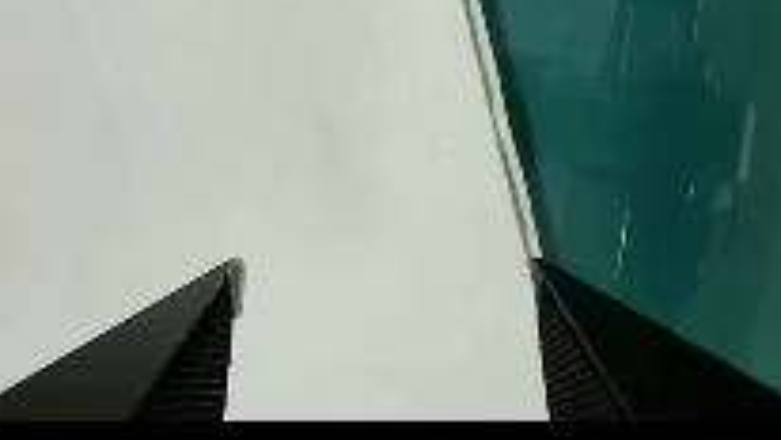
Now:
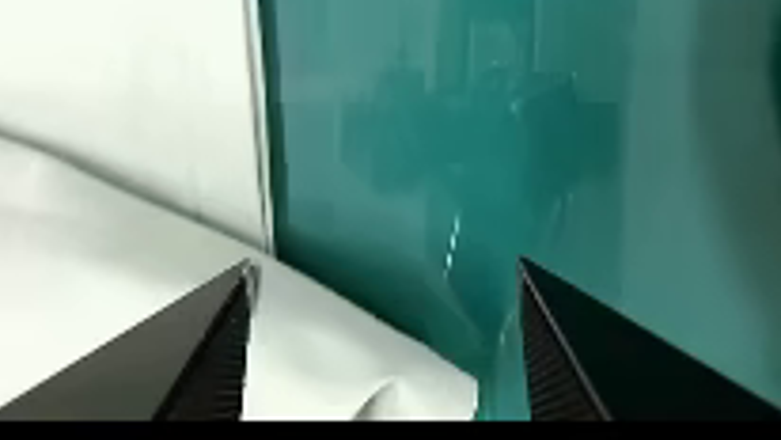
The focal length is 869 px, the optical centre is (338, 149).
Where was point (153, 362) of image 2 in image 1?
on the gripper
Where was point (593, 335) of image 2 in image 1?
on the gripper
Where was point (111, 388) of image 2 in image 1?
on the gripper
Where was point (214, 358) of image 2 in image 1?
on the gripper
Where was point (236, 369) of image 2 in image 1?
on the gripper
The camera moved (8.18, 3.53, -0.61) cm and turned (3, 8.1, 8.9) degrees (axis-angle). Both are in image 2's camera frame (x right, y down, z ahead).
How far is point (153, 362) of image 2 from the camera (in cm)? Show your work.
Same point in image 1: it moves with the camera, so can't triangulate
Depth by eye ~ 11.8 cm
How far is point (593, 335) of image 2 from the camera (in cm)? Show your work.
Same point in image 1: it moves with the camera, so can't triangulate
Depth by eye ~ 13.7 cm
